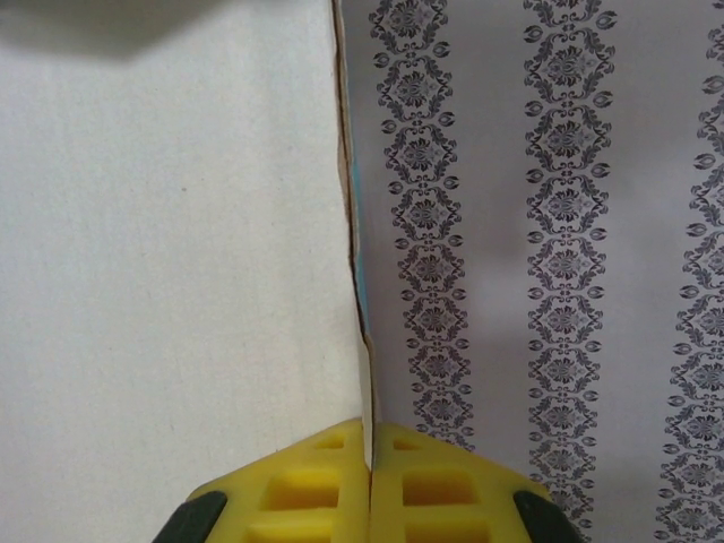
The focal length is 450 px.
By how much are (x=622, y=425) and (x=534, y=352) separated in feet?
0.41

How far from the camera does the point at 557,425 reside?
49.7 cm

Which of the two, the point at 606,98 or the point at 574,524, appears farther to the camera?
the point at 574,524

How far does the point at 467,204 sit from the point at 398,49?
158mm

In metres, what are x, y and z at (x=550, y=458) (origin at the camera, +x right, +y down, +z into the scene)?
(0.219, 0.212, 0.514)

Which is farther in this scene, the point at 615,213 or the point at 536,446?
the point at 536,446

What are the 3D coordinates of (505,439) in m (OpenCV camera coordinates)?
(0.169, 0.193, 0.523)

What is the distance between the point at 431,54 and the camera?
0.40 metres

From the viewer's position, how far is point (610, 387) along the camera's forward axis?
1.519 feet

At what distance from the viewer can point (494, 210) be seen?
43.3 centimetres

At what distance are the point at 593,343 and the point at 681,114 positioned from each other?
0.728 ft

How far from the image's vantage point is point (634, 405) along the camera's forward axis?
462 millimetres

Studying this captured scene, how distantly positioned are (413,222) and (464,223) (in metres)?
0.05

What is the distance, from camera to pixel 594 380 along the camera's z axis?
0.47 meters

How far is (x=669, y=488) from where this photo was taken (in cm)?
48.2

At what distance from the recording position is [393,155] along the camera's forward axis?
1.447 ft

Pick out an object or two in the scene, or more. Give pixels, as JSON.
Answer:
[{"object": "panel", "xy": [170, 226]}]

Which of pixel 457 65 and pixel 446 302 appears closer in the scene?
pixel 457 65
